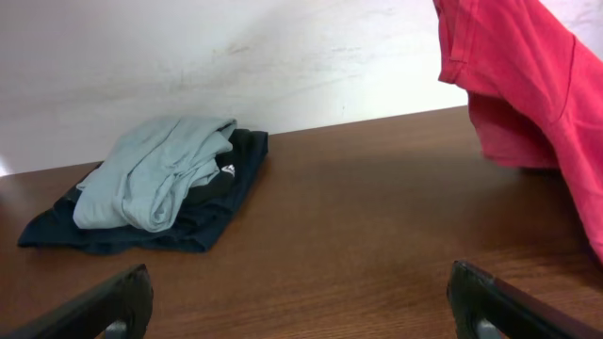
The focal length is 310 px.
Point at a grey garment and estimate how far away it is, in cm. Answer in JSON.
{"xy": [160, 163], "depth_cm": 39.0}
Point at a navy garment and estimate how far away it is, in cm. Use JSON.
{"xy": [203, 219], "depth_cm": 36.6}
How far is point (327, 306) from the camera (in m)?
0.274
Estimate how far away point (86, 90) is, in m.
0.551
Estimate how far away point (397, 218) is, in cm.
36.4
